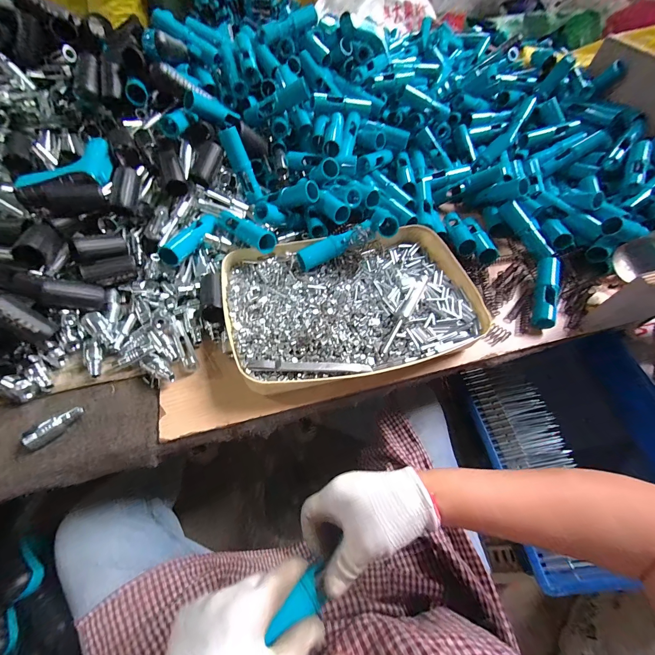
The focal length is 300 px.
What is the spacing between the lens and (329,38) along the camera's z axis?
62.7cm

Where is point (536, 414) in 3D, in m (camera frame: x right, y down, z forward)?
(0.411, 0.172, 0.598)

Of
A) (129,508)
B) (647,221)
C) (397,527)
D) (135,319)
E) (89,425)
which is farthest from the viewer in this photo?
(647,221)

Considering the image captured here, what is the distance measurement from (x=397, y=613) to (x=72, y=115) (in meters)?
0.84

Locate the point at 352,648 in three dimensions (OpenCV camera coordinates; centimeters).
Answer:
(2.0, 25.2, 23.9)

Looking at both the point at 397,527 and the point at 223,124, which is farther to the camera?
the point at 223,124

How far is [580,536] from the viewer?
252 mm

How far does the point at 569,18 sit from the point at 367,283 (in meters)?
1.28

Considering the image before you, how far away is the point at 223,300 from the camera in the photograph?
389 millimetres

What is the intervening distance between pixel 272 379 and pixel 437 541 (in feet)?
0.95

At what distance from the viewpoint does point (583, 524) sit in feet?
0.82

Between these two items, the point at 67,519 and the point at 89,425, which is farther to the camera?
the point at 67,519

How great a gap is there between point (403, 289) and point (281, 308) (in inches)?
6.94

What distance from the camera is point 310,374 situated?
34.4 centimetres

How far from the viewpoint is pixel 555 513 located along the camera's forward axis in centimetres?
26.2

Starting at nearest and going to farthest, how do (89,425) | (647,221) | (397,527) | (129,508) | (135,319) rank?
1. (397,527)
2. (89,425)
3. (135,319)
4. (129,508)
5. (647,221)

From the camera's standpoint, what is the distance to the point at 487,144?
0.70 meters

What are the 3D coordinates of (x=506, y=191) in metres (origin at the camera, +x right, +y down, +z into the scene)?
(0.314, -0.238, 0.532)

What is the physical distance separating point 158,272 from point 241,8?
204.1 cm

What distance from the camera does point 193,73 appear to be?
1.815 ft

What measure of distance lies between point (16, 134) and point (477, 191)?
2.598 feet

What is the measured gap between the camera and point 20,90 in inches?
18.51

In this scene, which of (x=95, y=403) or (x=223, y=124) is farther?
(x=223, y=124)
